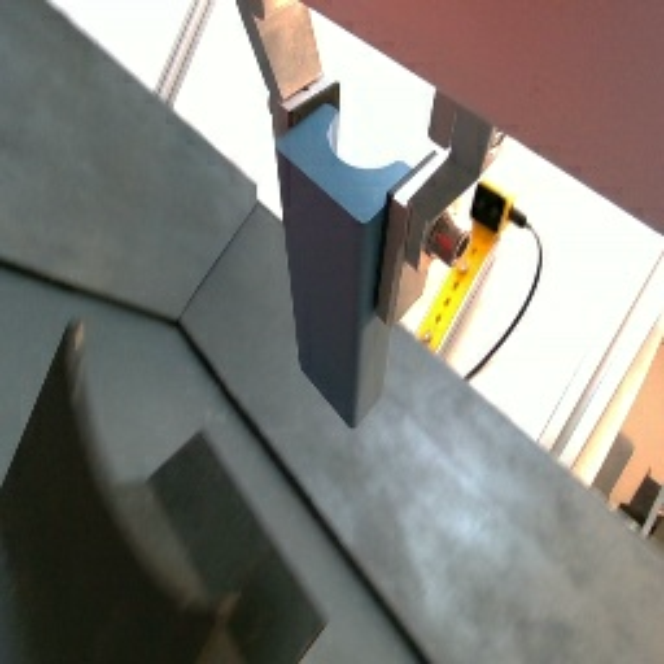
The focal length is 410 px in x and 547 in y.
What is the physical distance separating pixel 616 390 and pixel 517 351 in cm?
11.1

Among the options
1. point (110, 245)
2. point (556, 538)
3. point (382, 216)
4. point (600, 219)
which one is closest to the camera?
point (382, 216)

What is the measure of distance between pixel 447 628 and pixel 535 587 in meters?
0.079

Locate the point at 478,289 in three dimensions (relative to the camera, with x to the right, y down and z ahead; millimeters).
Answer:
(212, -47, 557)

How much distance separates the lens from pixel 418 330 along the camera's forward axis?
0.531 meters

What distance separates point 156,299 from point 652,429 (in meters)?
3.688

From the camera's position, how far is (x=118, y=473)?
0.805ft

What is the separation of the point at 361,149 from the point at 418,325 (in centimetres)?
27.5

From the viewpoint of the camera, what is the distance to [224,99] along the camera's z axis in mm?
861

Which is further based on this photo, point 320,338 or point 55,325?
point 55,325

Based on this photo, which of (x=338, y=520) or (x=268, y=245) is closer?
(x=338, y=520)

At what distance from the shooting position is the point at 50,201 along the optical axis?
36.3cm

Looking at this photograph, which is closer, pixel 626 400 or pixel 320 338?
pixel 320 338

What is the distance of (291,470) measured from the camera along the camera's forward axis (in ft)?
1.215

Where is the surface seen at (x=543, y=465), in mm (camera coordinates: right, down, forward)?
(207, 93, 381)

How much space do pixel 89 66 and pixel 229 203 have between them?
205 millimetres

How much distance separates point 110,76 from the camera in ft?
1.412

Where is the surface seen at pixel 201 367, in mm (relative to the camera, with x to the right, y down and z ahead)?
(-135, 26, 444)

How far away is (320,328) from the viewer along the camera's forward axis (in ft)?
0.514

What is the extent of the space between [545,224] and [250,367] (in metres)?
0.399

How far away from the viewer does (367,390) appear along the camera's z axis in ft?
0.552

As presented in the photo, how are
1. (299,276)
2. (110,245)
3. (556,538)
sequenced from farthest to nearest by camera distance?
1. (110,245)
2. (556,538)
3. (299,276)

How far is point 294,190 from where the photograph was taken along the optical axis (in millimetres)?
126
